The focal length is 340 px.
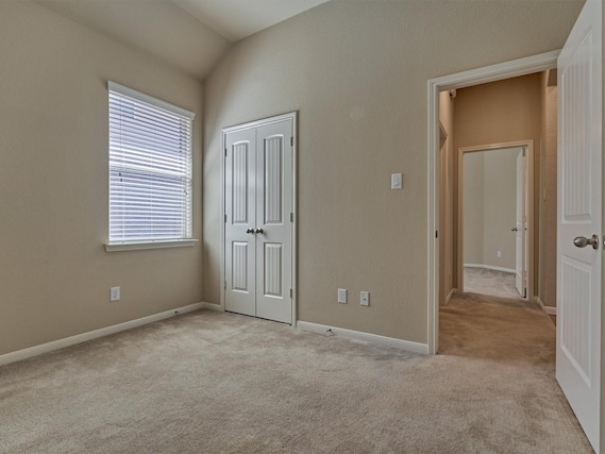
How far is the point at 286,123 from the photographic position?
327 centimetres

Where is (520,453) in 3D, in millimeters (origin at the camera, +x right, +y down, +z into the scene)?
(940, 975, 1421)

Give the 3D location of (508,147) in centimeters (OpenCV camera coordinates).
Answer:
(274, -106, 437)

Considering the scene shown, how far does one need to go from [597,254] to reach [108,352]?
10.2ft

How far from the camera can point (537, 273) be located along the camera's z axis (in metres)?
4.18

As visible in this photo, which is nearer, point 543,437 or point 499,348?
point 543,437

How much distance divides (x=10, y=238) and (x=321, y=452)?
255 cm

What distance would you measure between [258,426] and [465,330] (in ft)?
7.34

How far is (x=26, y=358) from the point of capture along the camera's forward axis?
253cm

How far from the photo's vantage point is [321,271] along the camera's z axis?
308 centimetres

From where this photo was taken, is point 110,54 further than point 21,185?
Yes

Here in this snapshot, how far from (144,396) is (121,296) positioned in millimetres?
1479

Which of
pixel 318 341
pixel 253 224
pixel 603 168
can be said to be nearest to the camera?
pixel 603 168

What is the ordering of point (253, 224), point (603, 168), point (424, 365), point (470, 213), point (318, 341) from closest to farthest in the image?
1. point (603, 168)
2. point (424, 365)
3. point (318, 341)
4. point (253, 224)
5. point (470, 213)

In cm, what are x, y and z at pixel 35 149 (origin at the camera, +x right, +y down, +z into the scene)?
(-199, -58, 259)

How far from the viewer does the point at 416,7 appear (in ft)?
8.45

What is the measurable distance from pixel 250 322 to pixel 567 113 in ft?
9.78

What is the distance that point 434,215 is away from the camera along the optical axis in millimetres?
2512

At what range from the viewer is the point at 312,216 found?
312 cm

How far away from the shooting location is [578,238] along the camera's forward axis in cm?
148

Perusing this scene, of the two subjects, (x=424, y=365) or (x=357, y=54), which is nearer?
(x=424, y=365)

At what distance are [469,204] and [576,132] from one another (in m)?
6.04

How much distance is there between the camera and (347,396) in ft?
6.30
